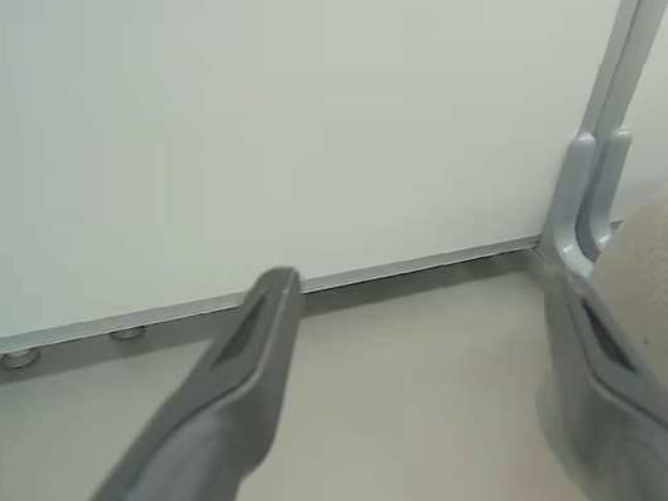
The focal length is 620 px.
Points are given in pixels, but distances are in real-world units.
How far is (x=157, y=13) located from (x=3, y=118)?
0.468 feet

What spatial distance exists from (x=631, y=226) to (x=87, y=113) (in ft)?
1.54

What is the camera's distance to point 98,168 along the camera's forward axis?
544 mm

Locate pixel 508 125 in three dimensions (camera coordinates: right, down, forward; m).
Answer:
(0.204, -0.146, 0.696)

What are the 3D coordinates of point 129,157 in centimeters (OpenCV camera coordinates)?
(-17.4, -8.1, 55.0)

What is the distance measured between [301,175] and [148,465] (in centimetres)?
56.6

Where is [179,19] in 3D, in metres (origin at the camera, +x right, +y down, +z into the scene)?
(-0.120, -0.184, 0.499)

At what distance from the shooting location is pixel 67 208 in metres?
0.56

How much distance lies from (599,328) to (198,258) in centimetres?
57.8

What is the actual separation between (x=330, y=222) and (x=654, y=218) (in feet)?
1.09

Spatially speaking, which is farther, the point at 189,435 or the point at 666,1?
the point at 666,1

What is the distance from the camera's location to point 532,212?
80.3cm

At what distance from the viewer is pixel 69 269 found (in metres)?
0.59

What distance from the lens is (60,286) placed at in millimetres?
597

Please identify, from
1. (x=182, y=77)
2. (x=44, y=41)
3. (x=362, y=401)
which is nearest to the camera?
(x=44, y=41)

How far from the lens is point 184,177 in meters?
0.58

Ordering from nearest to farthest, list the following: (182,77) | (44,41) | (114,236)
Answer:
1. (44,41)
2. (182,77)
3. (114,236)

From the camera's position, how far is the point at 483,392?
697 mm

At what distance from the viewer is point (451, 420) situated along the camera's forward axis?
661 mm

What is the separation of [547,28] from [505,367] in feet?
1.30

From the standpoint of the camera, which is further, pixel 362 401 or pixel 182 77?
pixel 362 401

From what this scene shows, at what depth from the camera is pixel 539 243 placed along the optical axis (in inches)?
32.75
